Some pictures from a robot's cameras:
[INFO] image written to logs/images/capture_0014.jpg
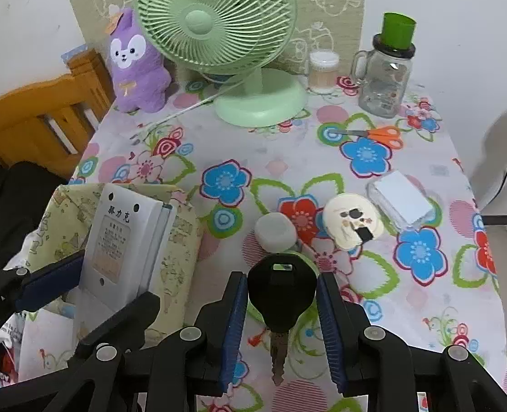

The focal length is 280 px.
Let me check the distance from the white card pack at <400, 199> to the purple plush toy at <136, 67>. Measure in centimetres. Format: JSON {"estimate_cm": 49.7}
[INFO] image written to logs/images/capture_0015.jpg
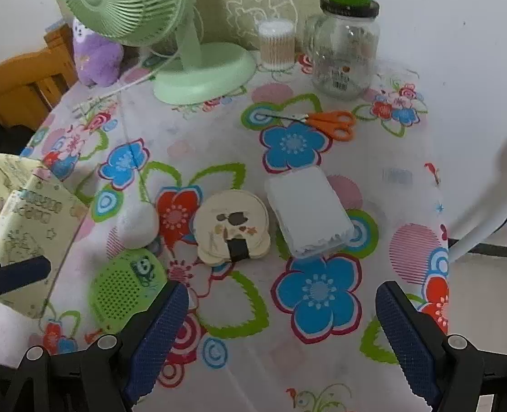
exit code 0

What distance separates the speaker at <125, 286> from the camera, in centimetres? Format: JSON {"estimate_cm": 24.4}
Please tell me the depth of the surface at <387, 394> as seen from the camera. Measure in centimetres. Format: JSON {"estimate_cm": 17.1}
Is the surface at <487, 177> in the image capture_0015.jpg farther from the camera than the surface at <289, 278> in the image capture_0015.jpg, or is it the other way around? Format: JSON {"estimate": "surface at <487, 177> in the image capture_0015.jpg"}
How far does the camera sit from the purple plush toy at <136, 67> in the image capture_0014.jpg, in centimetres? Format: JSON {"estimate_cm": 44.7}
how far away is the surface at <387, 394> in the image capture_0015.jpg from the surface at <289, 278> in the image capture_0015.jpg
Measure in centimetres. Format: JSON {"estimate_cm": 13.5}
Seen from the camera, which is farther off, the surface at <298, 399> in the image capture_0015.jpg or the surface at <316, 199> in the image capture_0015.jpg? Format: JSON {"estimate": "surface at <316, 199> in the image capture_0015.jpg"}
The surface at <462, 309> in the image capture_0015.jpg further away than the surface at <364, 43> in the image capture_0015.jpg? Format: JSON {"estimate": true}
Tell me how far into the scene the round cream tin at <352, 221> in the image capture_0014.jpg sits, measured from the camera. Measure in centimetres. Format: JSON {"estimate_cm": 33.7}
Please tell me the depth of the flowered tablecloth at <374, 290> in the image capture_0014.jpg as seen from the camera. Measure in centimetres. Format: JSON {"estimate_cm": 29.3}
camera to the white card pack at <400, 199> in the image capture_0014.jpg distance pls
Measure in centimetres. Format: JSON {"estimate_cm": 32.0}
